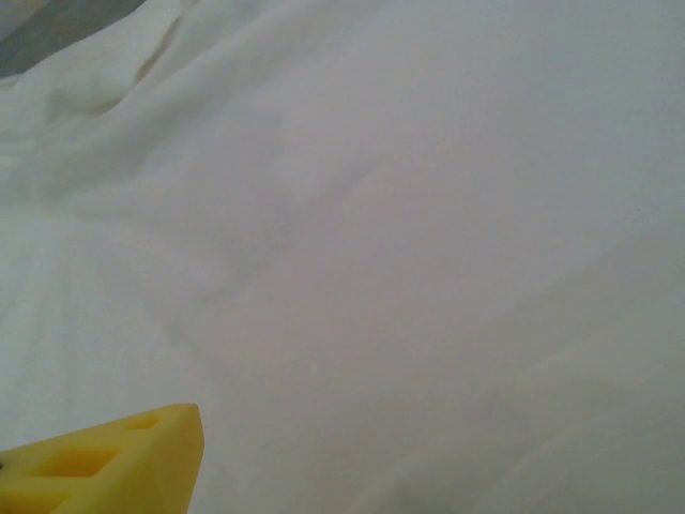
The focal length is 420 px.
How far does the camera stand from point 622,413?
0.364ft

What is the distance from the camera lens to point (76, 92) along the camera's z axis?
31.5 cm

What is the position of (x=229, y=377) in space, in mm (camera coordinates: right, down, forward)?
(-42, 46, 162)

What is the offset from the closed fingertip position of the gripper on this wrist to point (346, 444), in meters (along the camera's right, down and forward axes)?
(0.002, 0.026, 0.042)

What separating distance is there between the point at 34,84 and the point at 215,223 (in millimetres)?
280

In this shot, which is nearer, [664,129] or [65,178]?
[664,129]

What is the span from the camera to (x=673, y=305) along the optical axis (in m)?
0.12

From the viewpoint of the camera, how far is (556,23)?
171 millimetres

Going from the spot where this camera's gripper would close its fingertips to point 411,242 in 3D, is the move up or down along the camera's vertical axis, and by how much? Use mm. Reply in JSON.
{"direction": "up", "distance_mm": 40}

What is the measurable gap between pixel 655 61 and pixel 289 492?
0.19 meters

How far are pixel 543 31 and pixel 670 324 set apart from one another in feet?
0.41

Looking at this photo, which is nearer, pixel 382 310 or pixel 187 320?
pixel 382 310

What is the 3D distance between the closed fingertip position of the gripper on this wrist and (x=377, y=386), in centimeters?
4.8

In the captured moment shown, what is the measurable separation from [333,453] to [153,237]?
0.14m

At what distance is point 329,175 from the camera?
185mm

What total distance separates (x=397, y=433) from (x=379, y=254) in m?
0.06

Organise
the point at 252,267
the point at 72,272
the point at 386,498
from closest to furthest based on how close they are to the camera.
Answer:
the point at 386,498 < the point at 252,267 < the point at 72,272

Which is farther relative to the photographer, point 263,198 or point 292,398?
point 263,198

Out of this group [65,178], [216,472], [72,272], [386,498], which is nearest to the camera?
[386,498]

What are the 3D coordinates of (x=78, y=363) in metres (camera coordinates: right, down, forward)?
(-0.123, 0.050, 0.198)

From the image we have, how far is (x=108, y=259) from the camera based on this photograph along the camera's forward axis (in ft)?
0.72

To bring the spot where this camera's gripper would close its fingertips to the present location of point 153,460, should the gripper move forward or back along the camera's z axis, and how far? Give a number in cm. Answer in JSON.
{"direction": "back", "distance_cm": 2.3}

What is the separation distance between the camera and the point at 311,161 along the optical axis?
192mm

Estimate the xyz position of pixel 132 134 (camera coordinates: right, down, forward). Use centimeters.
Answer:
(-12.8, -7.7, 26.0)

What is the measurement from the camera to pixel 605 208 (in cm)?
13.4

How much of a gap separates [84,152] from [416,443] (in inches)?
10.70

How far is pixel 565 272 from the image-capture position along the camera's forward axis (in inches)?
5.14
